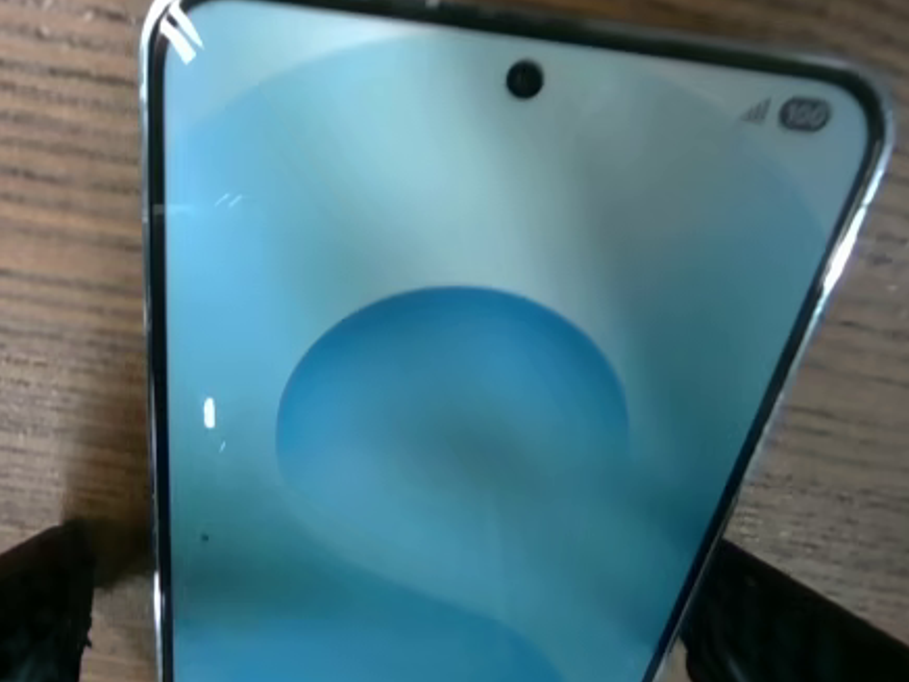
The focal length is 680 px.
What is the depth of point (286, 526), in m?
0.082
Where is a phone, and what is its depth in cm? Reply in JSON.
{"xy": [505, 213], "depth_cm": 6.6}
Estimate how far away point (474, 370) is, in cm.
7.3
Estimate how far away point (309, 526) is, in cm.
8.2
